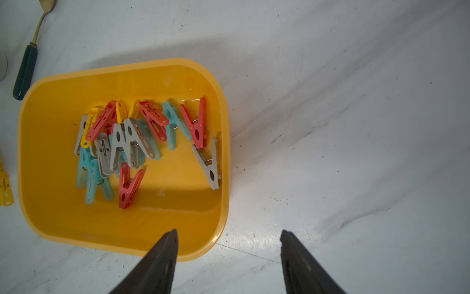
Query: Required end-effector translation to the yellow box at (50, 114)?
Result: left by 222 mm, up by 31 mm, forward by 133 mm
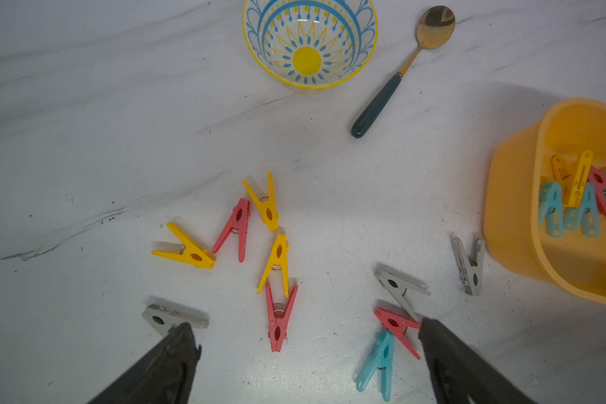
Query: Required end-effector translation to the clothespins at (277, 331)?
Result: left by 21 mm, down by 110 mm, forward by 76 mm
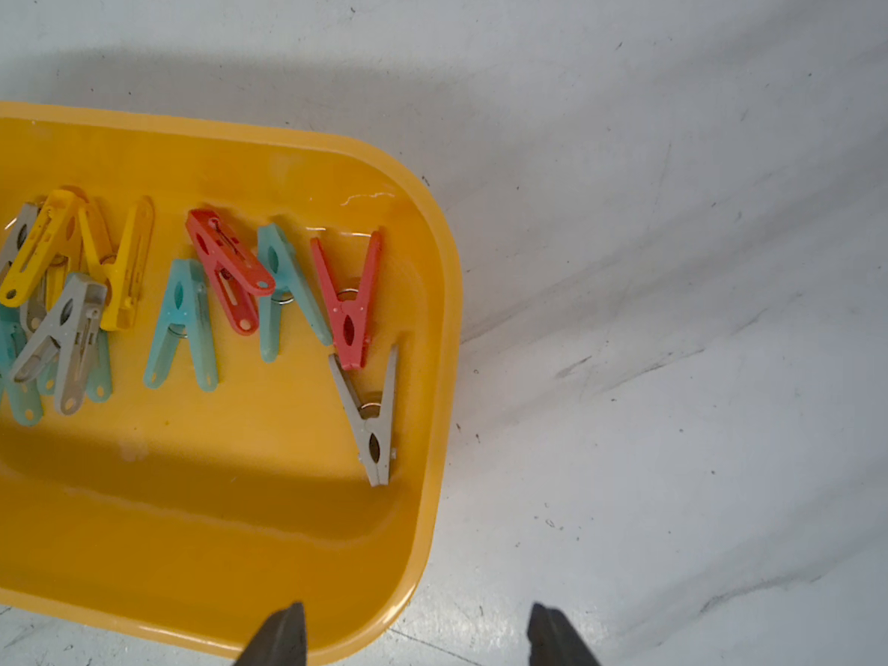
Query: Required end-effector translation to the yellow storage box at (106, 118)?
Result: left by 111 mm, up by 77 mm, forward by 127 mm
